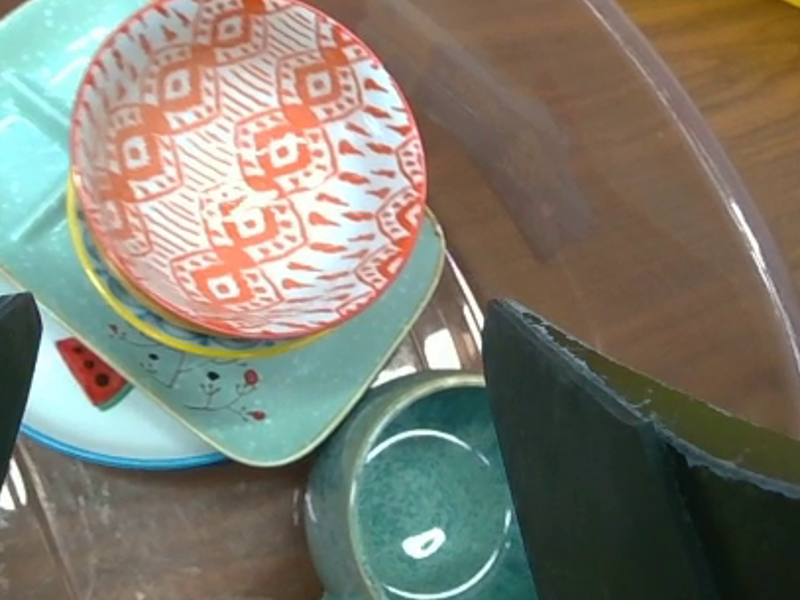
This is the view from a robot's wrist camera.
(1) How far is the mint dish at <4, 115> from the end of the gripper fingers? (Unit: millimeters)
Solution: 224
